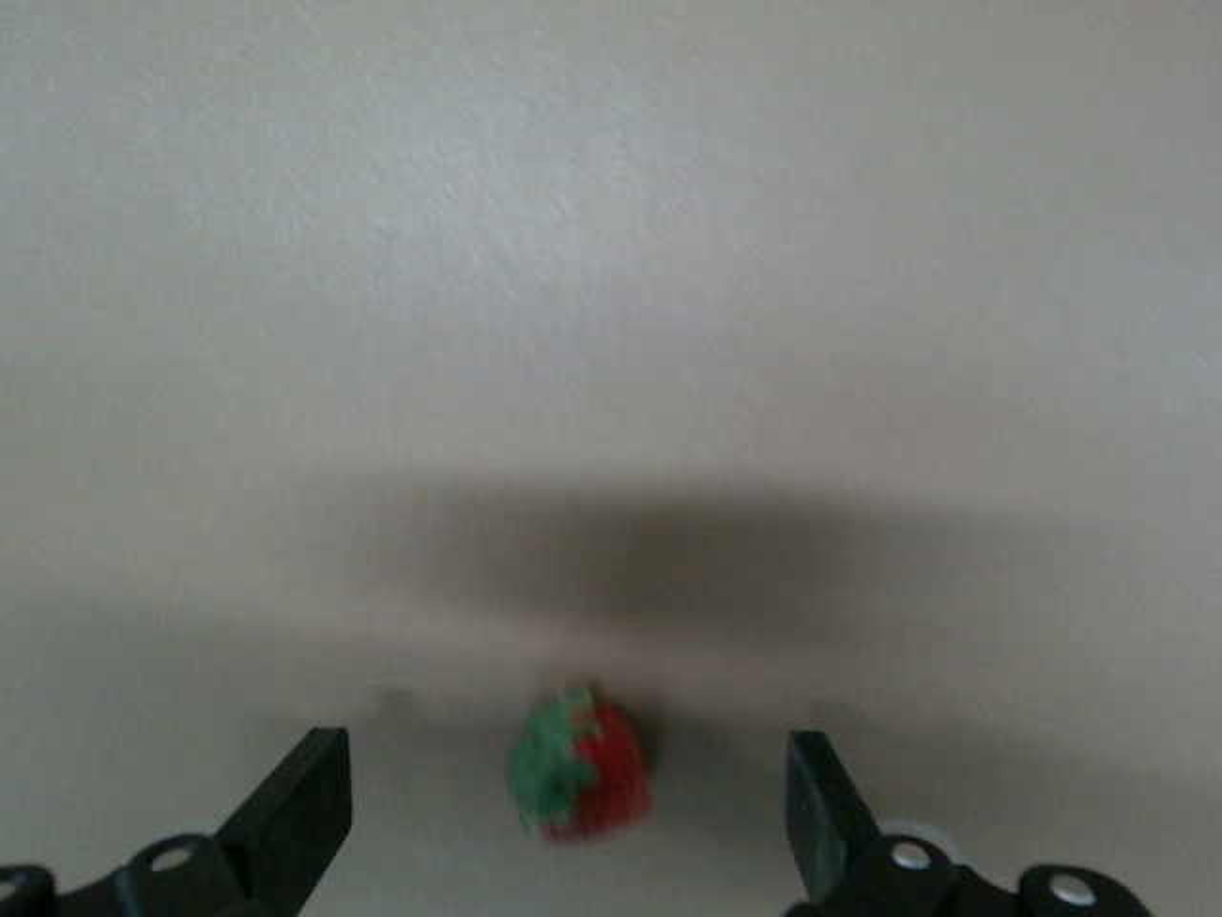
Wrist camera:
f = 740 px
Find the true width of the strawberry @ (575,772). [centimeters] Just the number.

3.0

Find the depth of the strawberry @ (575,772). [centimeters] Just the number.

16.1

